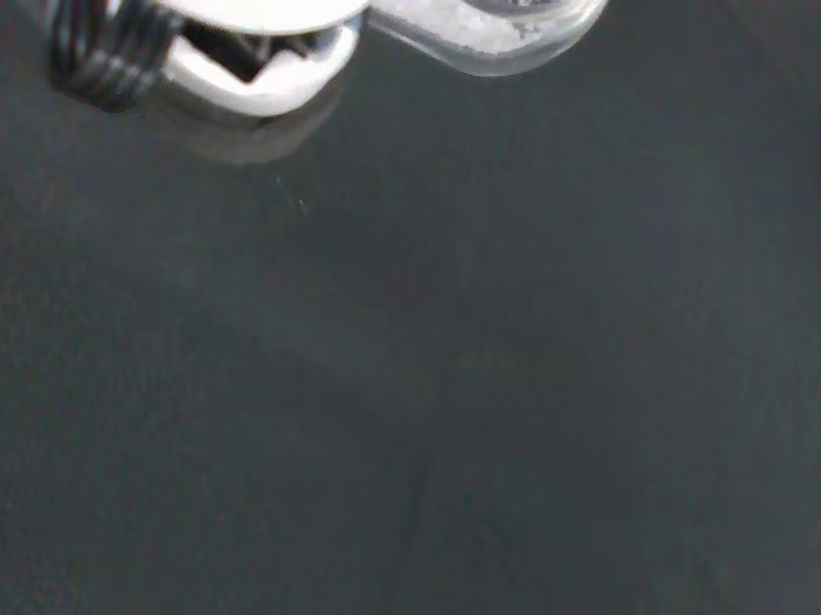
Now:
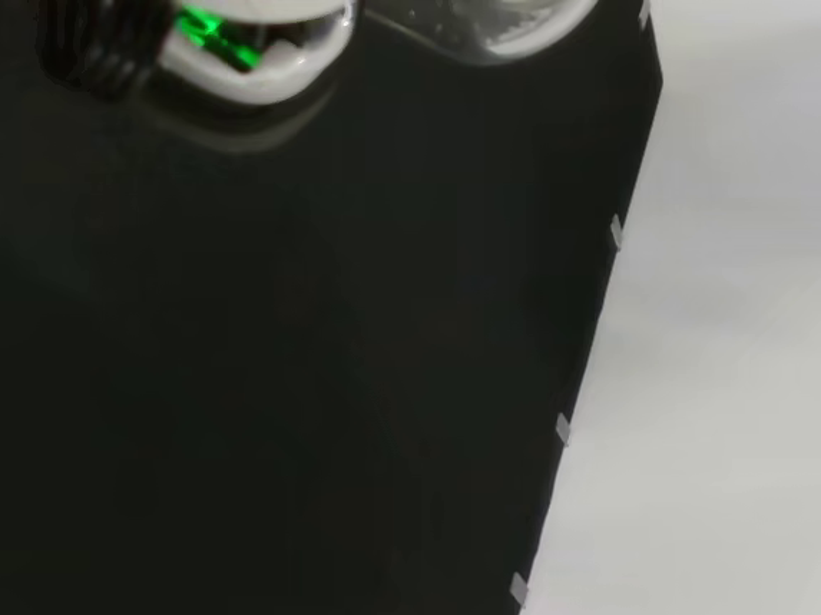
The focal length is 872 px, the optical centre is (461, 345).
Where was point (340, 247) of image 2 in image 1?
[560, 242]
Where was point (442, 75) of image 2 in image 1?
[627, 36]
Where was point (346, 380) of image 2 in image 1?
[606, 381]
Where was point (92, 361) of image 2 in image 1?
[329, 413]
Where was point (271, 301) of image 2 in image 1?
[499, 315]
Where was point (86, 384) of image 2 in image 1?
[329, 437]
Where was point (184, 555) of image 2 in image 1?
[476, 596]
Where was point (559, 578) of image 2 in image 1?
out of view
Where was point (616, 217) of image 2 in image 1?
out of view
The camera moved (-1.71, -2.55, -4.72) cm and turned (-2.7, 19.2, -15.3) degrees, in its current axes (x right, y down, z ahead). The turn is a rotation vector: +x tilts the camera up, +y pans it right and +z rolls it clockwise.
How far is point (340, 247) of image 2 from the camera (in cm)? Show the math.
Same point in image 1: (560, 242)
Lens distortion: small
Without the rotation = (560, 242) rotated by (2.7, -19.2, 15.3) degrees = (298, 189)
Shift in y = 189 − 247 = -58 px
Pixels from centre = 189 − 345 = -156 px
Depth = (focal length × move down − pixels from centre × move ahead) ÷ shift = (872 × (-2.55) − (-156) × (-4.72)) ÷ (-58) = (-2223.6 − 736.32) ÷ (-58) = -2959.92 ÷ (-58) = 51.0 cm
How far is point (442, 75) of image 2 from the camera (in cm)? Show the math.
Same point in image 1: (627, 36)
Lens distortion: small
Without the rotation = (627, 36) rotated by (2.7, -19.2, 15.3) degrees = (417, 13)
Shift in y = 13 − 75 = -62 px
Pixels from centre = 13 − 345 = -332 px
Depth = (focal length × move down − pixels from centre × move ahead) ÷ shift = (872 × (-2.55) − (-332) × (-4.72)) ÷ (-62) = (-2223.6 − 1567.04) ÷ (-62) = -3790.64 ÷ (-62) = 61.1 cm
